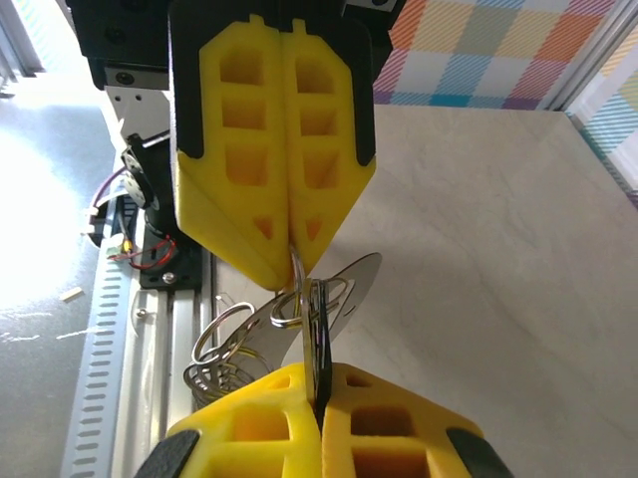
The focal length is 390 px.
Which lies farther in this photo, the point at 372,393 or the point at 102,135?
the point at 102,135

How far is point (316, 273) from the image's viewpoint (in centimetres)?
49.8

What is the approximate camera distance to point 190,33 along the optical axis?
8.9 centimetres

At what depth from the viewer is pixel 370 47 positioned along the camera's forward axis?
4.16 inches

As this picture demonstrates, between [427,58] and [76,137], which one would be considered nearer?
[76,137]

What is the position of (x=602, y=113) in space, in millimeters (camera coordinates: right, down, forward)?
(562, -249, 757)

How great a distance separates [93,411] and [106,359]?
5.0 cm

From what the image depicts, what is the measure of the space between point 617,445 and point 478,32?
653mm

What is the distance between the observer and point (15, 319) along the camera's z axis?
408 millimetres

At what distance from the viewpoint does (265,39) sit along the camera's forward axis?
3.74 inches

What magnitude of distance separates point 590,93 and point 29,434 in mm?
1035

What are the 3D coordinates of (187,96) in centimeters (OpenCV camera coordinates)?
(-2.8, -3.2, 8.7)

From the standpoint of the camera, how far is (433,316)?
489 millimetres

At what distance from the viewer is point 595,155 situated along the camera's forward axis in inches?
29.05

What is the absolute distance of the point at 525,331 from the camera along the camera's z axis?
49.8cm

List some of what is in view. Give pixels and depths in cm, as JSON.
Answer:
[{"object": "flat key", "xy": [319, 339], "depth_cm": 7.7}]

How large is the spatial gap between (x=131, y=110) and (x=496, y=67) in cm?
69.1
